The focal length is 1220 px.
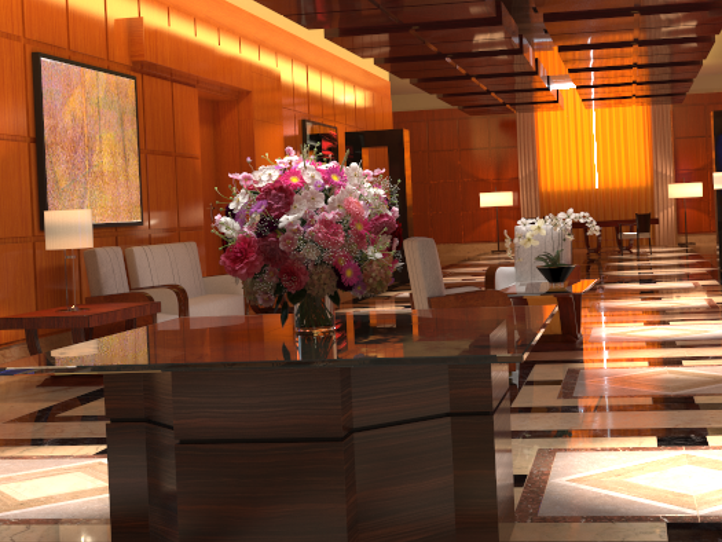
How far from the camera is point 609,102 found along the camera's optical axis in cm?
2583

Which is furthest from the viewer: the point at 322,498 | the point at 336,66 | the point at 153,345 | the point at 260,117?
the point at 336,66

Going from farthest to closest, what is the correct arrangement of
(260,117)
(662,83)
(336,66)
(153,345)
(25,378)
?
(662,83)
(336,66)
(260,117)
(25,378)
(153,345)

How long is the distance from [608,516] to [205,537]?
1562 millimetres

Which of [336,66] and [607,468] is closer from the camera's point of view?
[607,468]

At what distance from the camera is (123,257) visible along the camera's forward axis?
417 inches

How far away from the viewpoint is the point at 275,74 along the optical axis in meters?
16.3

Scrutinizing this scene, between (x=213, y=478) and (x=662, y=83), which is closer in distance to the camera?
(x=213, y=478)

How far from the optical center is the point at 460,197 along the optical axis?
31.3 meters

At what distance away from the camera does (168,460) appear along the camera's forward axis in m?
4.01

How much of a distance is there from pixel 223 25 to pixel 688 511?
1139 centimetres

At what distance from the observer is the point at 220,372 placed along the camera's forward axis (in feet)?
12.1

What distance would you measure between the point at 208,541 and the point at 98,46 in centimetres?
831

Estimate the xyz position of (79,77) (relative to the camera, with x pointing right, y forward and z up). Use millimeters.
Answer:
(-2455, 10727, 1690)

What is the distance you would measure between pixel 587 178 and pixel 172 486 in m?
27.4

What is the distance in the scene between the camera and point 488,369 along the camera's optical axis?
12.8ft

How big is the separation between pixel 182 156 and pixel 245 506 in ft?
32.7

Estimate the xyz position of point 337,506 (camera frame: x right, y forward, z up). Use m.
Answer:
(-0.07, 3.62, -0.69)

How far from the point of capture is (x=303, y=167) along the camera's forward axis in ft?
13.6

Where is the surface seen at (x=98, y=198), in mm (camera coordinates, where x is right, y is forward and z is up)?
(-2344, 11040, 651)

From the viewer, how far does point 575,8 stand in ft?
43.2

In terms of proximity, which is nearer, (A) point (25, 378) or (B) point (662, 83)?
(A) point (25, 378)

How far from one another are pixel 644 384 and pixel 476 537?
3.88 meters
